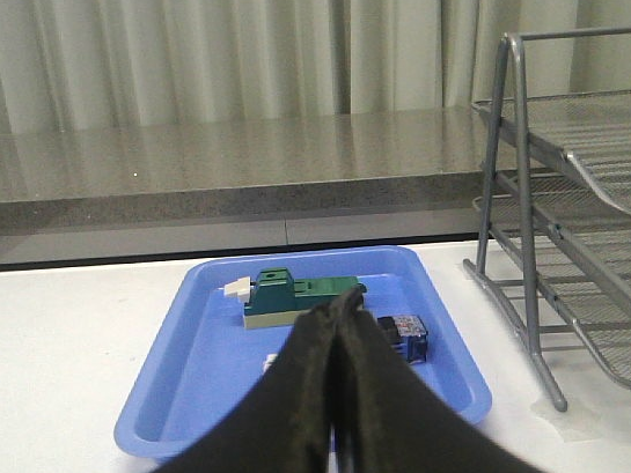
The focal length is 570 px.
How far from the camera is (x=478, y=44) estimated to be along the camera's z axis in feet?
3.919

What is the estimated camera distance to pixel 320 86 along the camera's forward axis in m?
1.234

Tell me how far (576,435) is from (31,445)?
394 millimetres

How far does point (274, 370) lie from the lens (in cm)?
9.3

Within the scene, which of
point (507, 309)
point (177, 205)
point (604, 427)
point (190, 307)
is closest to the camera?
point (604, 427)

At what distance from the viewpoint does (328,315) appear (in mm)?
114

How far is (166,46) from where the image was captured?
1221 millimetres

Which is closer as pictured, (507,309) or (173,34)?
(507,309)

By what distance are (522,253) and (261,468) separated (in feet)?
1.407

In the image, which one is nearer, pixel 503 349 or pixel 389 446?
pixel 389 446

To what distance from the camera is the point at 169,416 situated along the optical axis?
44.3 cm

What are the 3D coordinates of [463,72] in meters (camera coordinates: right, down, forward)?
(0.321, -0.356, 1.214)

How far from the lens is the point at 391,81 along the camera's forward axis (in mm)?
1231

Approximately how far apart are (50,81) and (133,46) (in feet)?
0.671

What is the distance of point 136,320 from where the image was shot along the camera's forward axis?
611 mm

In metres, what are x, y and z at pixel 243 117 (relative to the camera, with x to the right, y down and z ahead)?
(-0.162, -0.270, 1.284)

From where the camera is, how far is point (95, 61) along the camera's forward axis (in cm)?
121.8

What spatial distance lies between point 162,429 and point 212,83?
927 mm

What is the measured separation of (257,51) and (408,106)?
13.61 inches

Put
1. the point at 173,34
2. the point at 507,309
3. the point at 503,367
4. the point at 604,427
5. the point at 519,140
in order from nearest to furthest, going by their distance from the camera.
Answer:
the point at 604,427 < the point at 519,140 < the point at 503,367 < the point at 507,309 < the point at 173,34

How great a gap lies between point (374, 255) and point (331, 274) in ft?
0.180

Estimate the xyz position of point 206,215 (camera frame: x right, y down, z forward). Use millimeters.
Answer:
(-142, -27, 744)

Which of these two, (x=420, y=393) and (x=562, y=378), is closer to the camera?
(x=420, y=393)
